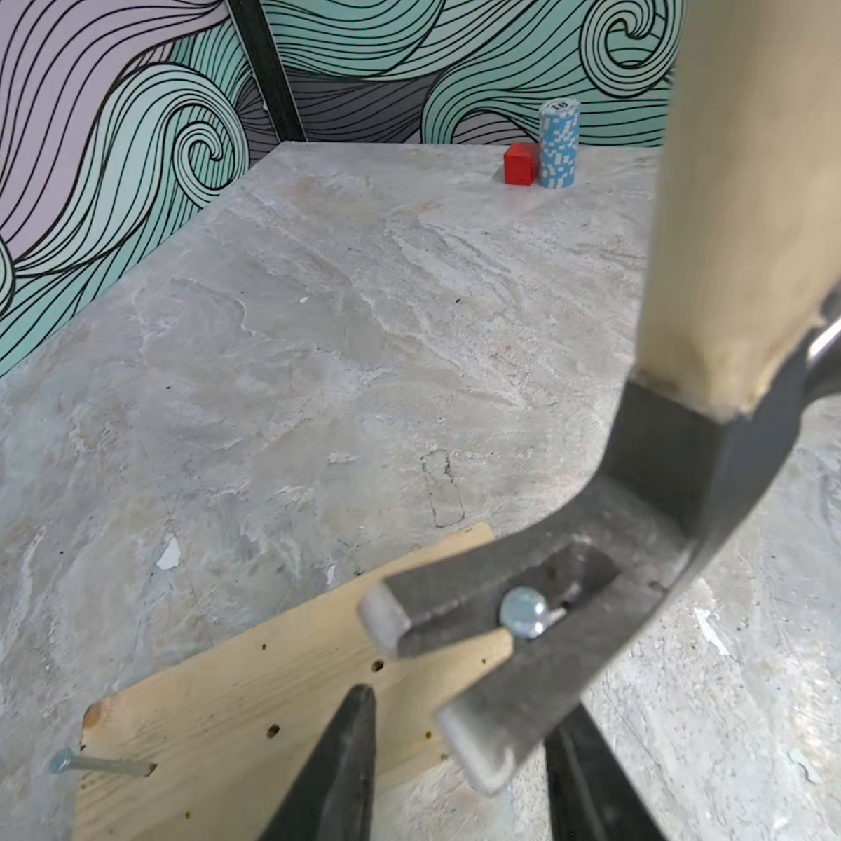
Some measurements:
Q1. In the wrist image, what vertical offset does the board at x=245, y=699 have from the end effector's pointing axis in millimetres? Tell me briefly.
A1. 107 mm down in the wrist view.

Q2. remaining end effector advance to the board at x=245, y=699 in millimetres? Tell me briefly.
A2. Approx. 74 mm.

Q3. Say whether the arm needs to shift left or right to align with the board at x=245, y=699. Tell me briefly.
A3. Left.

